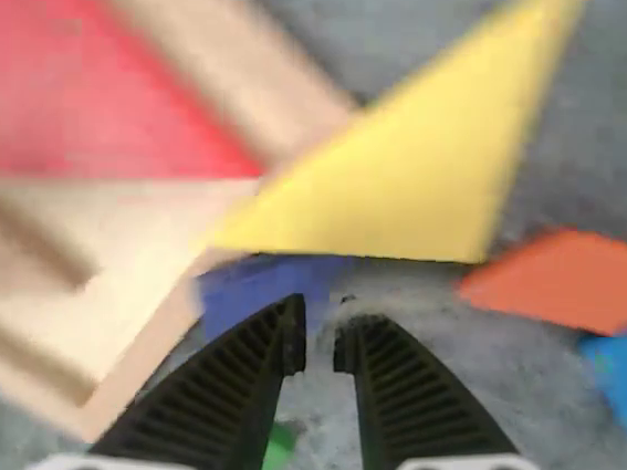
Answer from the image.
What distance is the yellow triangle near (417, 188) from the camera at? -> Approximately 12.7 cm.
need distance the yellow triangle near (417, 188) to the point at (558, 195) -> Best guess: 4.2 cm.
By what amount is the point at (124, 343) deeper than the point at (75, 112)? -> The point at (124, 343) sits 2.1 cm further back.
How far away does the point at (348, 74) sit from the point where this was shot? -> The camera is 12.7 cm from the point at (348, 74).
How far into the scene is the point at (184, 296), counting from the camera? -> The camera is 14.5 cm from the point at (184, 296).
How far does the point at (274, 262) lie from the point of view of this shot? -> Its depth is about 14.0 cm.
